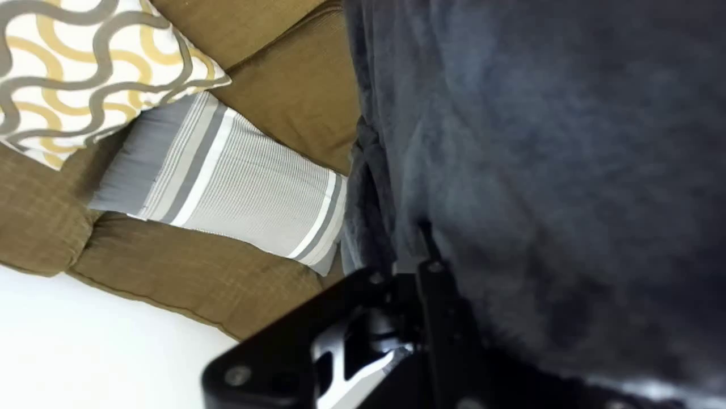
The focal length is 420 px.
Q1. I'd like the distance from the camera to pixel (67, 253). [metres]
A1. 0.925 m

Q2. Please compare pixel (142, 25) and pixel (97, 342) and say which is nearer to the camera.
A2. pixel (142, 25)

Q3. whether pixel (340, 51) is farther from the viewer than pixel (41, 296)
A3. no

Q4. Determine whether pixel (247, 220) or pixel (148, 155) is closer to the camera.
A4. pixel (148, 155)

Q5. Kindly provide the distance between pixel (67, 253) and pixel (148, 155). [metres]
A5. 0.303 m

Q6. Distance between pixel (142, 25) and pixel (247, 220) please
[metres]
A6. 0.484 m

